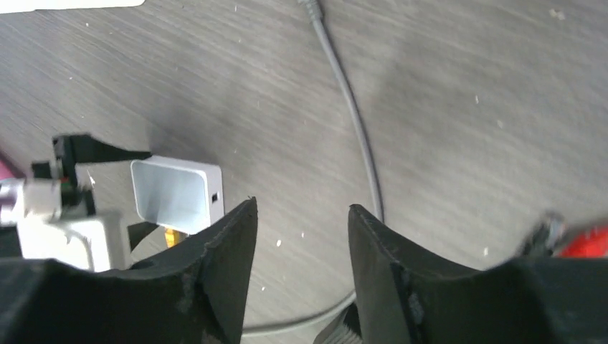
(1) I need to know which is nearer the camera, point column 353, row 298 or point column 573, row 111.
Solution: point column 573, row 111
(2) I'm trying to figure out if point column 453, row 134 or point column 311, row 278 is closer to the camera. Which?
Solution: point column 453, row 134
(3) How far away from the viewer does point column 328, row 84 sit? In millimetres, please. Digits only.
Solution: 236
